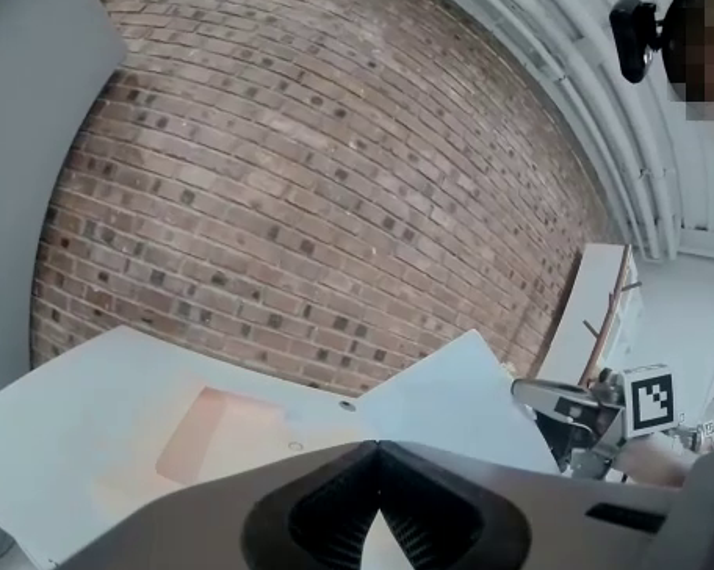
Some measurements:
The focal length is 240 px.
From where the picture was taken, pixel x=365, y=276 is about 0.755 metres away.
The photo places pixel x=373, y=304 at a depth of 0.773 metres.
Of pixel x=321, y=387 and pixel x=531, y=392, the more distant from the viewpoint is pixel x=321, y=387.
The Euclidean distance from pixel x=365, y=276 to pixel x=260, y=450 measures 0.555 metres.
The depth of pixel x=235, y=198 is 0.624 metres.
